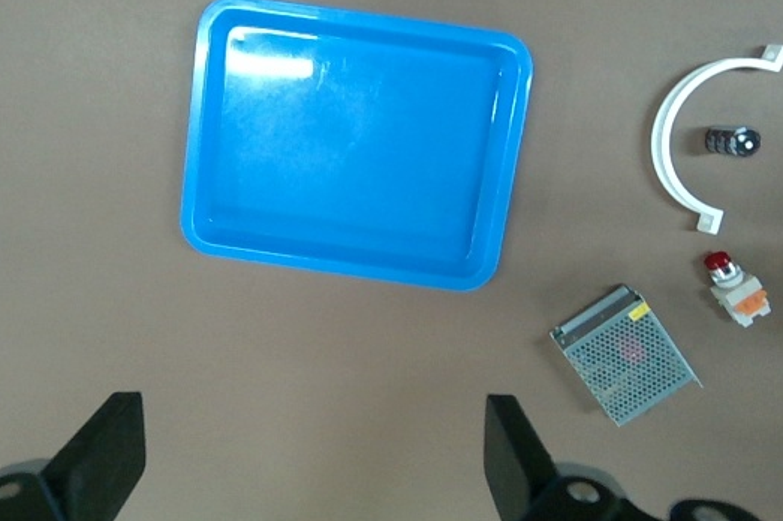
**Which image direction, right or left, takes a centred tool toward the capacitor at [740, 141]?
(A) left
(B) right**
B

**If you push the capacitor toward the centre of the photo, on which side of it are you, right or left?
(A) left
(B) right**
B

